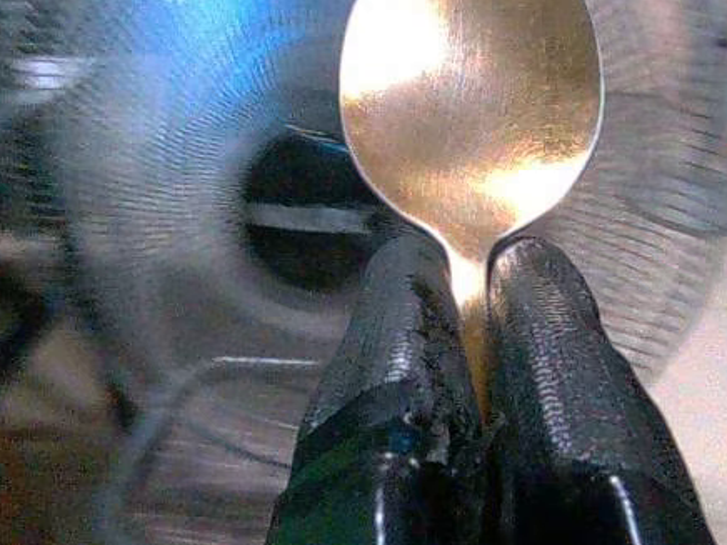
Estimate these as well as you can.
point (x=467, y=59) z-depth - 111 millimetres
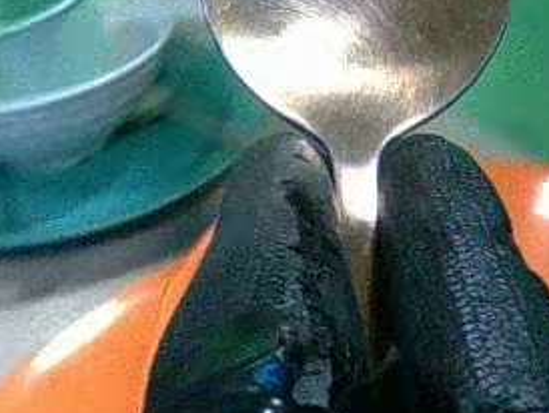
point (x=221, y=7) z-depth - 112 millimetres
